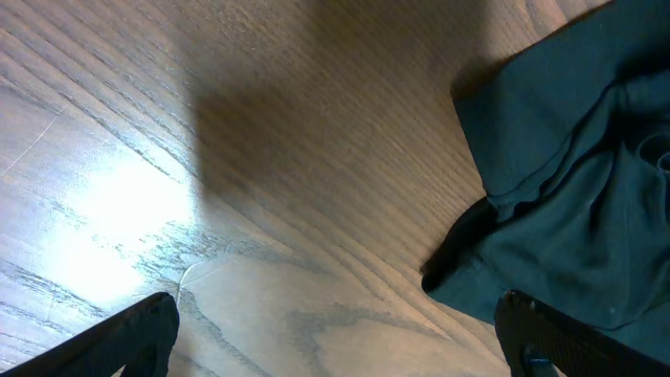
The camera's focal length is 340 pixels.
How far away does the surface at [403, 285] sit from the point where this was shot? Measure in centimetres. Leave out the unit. 21.0
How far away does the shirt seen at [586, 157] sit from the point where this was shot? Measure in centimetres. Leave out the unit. 22.5
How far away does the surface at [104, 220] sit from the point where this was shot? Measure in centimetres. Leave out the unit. 15.3
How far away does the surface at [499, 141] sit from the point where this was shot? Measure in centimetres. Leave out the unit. 20.0
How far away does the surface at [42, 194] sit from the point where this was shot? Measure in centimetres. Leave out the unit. 14.4
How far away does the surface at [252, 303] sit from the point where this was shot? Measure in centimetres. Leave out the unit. 18.4
